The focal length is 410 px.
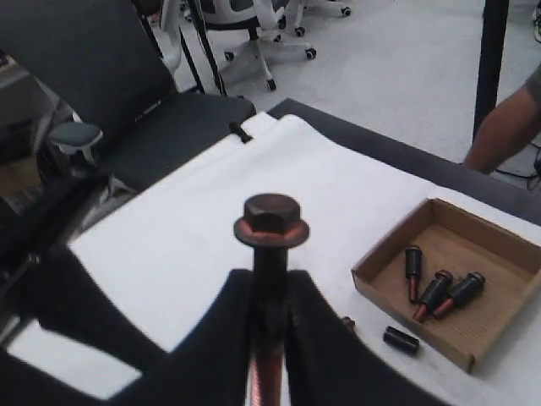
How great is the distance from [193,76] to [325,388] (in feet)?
8.174

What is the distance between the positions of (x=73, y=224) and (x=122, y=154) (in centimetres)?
132.9

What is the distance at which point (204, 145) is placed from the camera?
1357mm

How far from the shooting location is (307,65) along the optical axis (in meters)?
2.449

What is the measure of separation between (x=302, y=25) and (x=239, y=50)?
0.517 metres

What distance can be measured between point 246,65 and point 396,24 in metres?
0.962

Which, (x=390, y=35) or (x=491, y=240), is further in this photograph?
(x=390, y=35)

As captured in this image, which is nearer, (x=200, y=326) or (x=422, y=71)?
(x=200, y=326)

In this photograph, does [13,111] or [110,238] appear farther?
[13,111]

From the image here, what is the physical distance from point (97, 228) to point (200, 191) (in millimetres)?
189

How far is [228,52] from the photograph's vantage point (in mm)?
2710

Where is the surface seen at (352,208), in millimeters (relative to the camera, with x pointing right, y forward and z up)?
(120, 612, -35)

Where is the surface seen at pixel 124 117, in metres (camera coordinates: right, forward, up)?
(-0.542, 1.548, 0.251)

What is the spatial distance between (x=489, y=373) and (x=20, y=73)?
1741mm

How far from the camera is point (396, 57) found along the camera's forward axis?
2279 mm

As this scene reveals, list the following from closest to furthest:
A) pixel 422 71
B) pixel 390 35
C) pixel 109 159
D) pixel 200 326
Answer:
pixel 200 326
pixel 109 159
pixel 422 71
pixel 390 35

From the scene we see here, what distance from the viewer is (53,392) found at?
155mm

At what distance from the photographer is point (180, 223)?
2.235 ft

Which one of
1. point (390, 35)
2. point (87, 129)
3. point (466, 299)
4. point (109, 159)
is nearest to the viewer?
point (466, 299)

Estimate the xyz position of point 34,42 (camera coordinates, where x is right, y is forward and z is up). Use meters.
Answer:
(-0.722, 1.277, 0.434)

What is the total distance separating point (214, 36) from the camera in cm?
298.1

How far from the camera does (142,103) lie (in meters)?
1.590

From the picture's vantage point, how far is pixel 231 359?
0.073 metres
